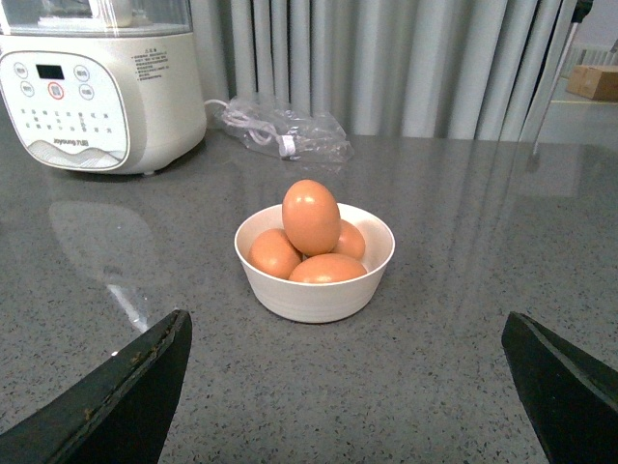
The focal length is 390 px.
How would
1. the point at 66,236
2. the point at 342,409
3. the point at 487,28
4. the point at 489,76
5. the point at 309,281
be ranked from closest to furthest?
the point at 342,409 → the point at 309,281 → the point at 66,236 → the point at 487,28 → the point at 489,76

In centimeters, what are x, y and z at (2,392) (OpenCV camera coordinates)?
(-17.9, 9.1, 22.2)

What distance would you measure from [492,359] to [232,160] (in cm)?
43.7

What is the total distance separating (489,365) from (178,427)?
190mm

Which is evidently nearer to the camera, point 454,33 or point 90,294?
point 90,294

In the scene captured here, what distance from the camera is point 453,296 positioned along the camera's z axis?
30.2cm

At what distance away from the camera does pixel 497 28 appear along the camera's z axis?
58.3cm

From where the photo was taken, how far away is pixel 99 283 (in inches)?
12.26

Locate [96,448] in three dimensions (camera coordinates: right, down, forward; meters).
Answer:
(-0.036, 0.036, 0.064)

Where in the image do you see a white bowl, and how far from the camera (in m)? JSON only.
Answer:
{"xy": [315, 295], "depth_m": 0.245}

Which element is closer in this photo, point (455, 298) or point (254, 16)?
point (455, 298)

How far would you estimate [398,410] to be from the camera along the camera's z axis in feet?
0.707

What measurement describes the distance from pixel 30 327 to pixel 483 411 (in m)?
0.302

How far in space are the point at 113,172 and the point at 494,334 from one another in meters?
0.450

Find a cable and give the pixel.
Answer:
[287,148]

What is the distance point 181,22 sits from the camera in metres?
0.593

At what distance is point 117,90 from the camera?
0.414 meters

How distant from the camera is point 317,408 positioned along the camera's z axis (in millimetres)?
216

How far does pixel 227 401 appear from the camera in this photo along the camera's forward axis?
219mm
